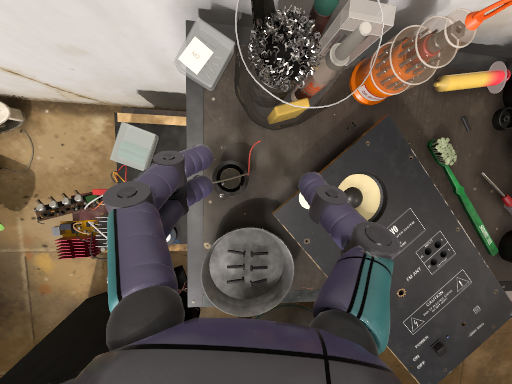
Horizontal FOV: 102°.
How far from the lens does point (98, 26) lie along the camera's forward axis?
0.250 m

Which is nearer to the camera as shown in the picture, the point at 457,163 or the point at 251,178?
the point at 251,178

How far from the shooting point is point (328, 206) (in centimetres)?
7.6

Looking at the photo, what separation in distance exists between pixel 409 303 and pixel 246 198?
220 millimetres

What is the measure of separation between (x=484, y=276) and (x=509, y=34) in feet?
0.931

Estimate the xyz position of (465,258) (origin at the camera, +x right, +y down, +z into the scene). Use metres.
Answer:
(0.239, 0.076, 0.236)

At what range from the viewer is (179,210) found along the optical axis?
8.0 centimetres

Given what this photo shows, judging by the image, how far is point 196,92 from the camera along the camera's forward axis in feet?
0.693

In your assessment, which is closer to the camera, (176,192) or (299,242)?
(176,192)

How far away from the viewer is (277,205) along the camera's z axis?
0.237 metres

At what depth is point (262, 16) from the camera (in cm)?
13.7

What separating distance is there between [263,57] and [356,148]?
12.3cm

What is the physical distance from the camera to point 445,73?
243 millimetres

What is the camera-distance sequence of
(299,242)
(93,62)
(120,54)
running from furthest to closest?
(93,62)
(120,54)
(299,242)

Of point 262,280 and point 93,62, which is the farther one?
point 93,62

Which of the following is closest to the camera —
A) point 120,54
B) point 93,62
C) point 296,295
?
point 296,295

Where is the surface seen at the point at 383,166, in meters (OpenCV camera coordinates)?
(0.129, -0.026, 0.210)

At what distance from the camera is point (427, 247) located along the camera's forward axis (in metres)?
0.228

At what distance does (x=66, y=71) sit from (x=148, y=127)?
160 millimetres

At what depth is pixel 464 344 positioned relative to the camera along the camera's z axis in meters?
0.252

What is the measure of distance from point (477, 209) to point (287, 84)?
312mm

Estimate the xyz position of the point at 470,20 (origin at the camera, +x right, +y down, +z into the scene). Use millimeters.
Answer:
(137, -109, 132)

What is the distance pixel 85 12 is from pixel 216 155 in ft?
0.706
